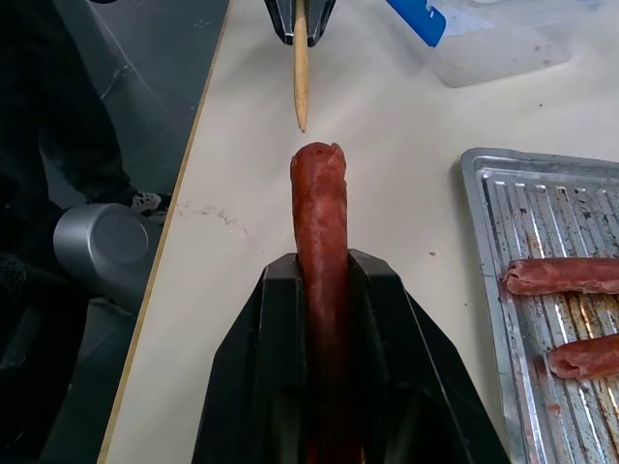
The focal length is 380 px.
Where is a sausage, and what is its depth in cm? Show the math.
Position in the image: (543, 275)
Edge pixels: (560, 258), (560, 291)
Size in pixels = 291 − 258 = 33 px
True size ≈ 1.6 cm
Distance = focal length × true size / size in pixels = 380 × 1.6 / 33 = 18.4 cm
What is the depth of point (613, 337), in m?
0.169
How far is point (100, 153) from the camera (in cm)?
91.8
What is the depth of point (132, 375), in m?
0.179
